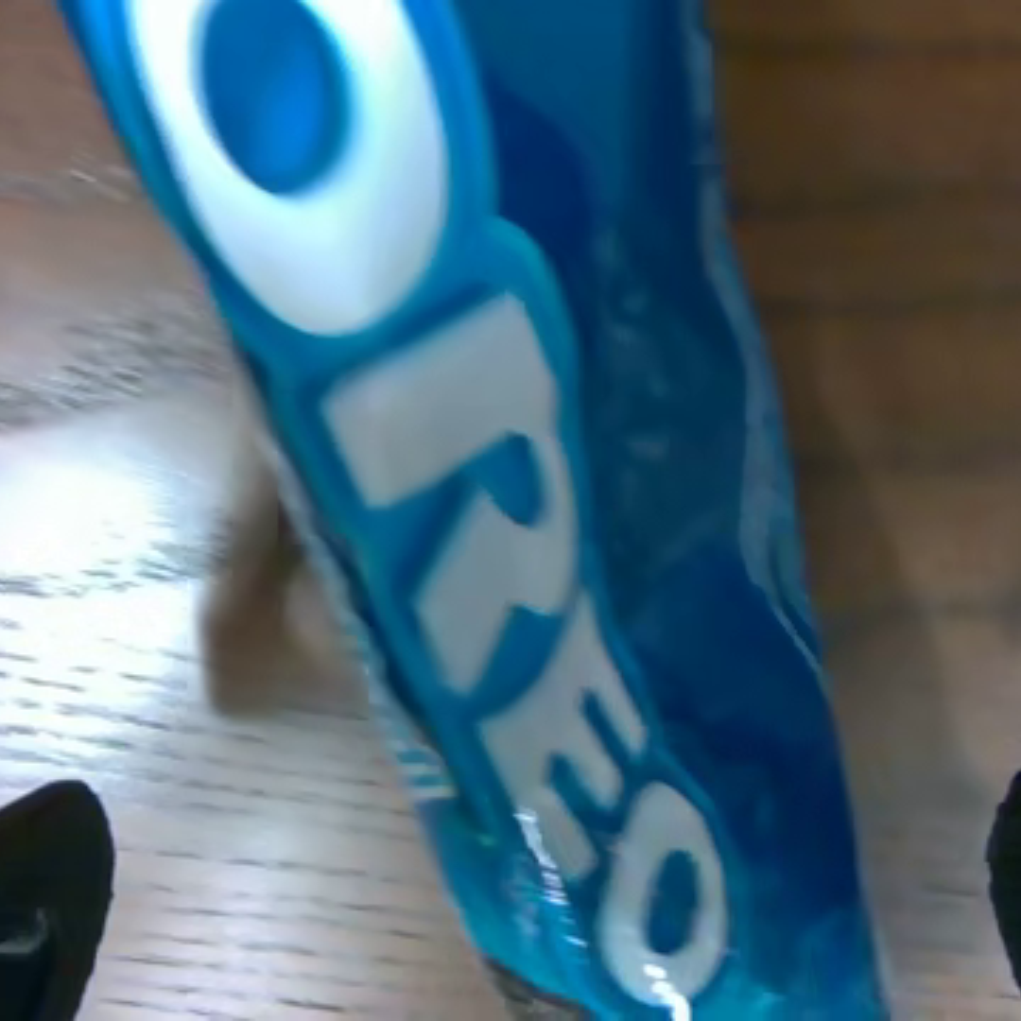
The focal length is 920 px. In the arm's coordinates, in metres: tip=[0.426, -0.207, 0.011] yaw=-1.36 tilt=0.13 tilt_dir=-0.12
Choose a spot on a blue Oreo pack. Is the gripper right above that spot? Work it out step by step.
Blue Oreo pack: at (426, 165)
Going straight down, the gripper lands at: (539, 844)
Offset right in the image: about -0.008 m
Offset up in the image: about 0.064 m
Image right, in the arm's axes = (cos(yaw), sin(yaw)) = (cos(-1.36), sin(-1.36)) = (0.209, -0.978)
Image up, in the arm's axes = (-sin(yaw), cos(yaw)) = (0.978, 0.209)
Move = offset right * image right + offset up * image up = -0.008 * (0.209, -0.978) + 0.064 * (0.978, 0.209) = (0.061, 0.021) m
Target = tip + move = (0.426, -0.207) + (0.061, 0.021) = (0.487, -0.186) m
Distance to move = sqrt(0.061^2 + 0.021^2) = 0.065 m
Lined up (within 0.02 m)? 0.065 >= 0.02, so no
